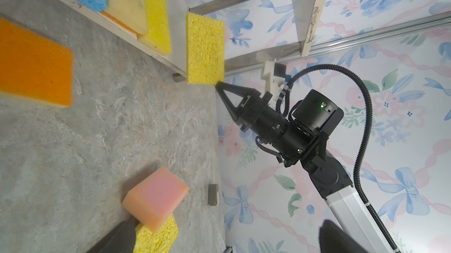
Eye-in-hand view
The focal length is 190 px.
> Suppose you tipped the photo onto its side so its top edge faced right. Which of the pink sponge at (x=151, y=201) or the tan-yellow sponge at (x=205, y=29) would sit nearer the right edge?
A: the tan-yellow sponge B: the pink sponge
A: the tan-yellow sponge
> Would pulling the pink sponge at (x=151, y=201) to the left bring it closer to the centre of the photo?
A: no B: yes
A: no
